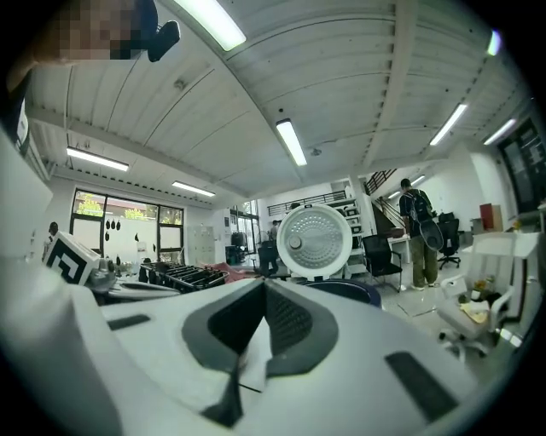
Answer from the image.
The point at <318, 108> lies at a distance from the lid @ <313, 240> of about 6.8 ft.
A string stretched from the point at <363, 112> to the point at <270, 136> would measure 5.4 ft.
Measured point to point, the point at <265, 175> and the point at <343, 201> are 6.9 ft apart.
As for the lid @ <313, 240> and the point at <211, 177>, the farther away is the point at <211, 177>.
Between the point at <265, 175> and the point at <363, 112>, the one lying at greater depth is the point at <265, 175>.
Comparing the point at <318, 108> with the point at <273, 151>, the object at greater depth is the point at <273, 151>.
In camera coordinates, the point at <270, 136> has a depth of 6.6 ft.
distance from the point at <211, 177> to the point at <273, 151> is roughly 5.6 ft
